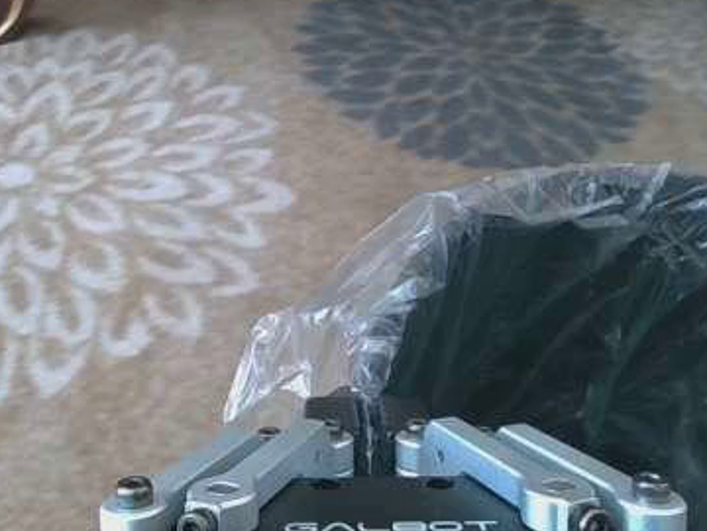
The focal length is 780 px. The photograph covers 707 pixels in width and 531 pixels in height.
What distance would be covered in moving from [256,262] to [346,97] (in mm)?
234

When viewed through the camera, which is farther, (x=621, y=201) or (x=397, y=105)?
(x=397, y=105)

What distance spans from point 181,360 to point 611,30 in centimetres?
65.0

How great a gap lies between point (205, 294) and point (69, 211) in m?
0.138

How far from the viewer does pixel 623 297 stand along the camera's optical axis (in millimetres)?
253

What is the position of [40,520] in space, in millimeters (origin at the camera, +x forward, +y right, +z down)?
(446, -181, 147)

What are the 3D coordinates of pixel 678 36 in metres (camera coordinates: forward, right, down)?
(0.907, 0.380, -0.268)

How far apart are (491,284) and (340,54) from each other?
618mm

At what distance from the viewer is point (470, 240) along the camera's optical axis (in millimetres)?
218

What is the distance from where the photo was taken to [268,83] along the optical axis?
751 mm

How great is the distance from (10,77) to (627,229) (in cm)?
64.0

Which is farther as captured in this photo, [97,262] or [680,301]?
[97,262]

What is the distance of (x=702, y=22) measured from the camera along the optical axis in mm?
935

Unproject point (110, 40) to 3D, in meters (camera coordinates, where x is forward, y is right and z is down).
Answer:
(0.768, -0.246, -0.228)

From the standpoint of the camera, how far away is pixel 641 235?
248mm

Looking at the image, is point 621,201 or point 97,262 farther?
point 97,262

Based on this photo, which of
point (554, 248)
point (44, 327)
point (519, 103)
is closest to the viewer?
point (554, 248)

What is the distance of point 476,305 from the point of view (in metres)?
0.226

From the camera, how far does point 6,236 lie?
0.581m

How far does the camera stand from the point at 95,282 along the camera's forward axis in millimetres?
564

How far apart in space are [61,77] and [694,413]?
2.092 ft

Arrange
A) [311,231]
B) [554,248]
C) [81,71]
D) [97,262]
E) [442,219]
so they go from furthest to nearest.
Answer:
[81,71]
[311,231]
[97,262]
[554,248]
[442,219]

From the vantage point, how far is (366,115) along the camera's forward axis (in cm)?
73.6
